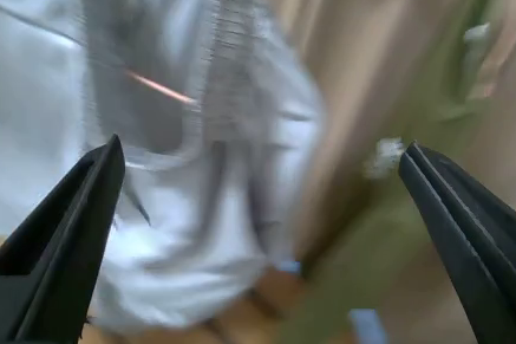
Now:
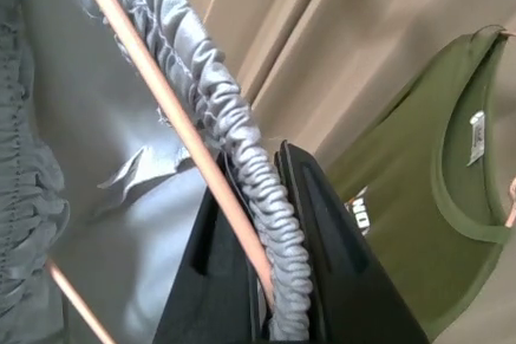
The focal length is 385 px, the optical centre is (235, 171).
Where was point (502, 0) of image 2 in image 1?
out of view
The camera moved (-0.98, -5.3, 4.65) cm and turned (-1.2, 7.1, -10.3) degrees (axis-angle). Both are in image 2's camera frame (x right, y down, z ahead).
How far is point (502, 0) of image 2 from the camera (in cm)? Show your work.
In image 1: out of view, so can't triangulate
Depth by eye ≈ 45.5 cm
